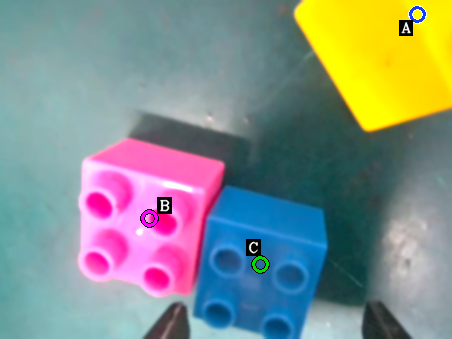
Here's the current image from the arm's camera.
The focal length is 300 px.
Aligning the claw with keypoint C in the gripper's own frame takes 2 millimetres to the left and 29 millimetres up.
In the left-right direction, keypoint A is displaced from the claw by 26 millimetres to the right.
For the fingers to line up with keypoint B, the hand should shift 30 millimetres to the left.
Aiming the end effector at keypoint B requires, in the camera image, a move up.
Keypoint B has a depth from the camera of 75 millimetres.
